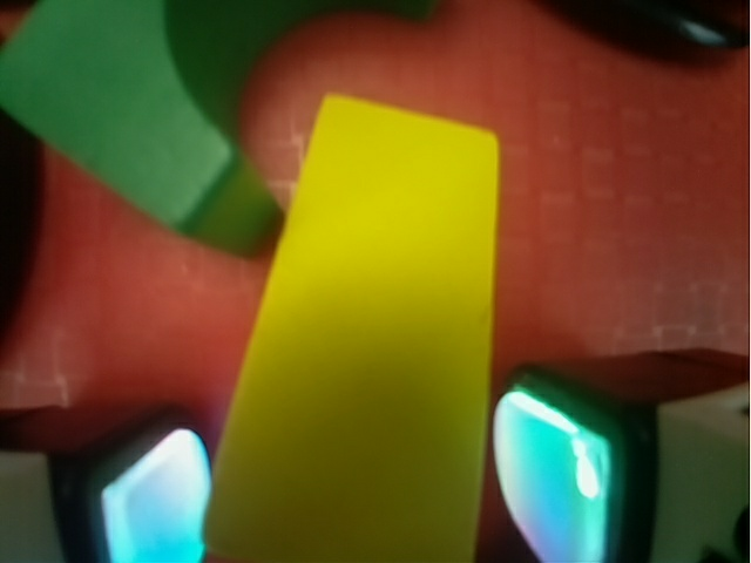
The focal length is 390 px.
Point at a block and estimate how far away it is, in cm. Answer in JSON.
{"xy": [350, 458], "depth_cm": 4.2}
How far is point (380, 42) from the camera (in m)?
0.065
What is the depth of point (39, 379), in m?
0.063
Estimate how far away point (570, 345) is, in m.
0.067
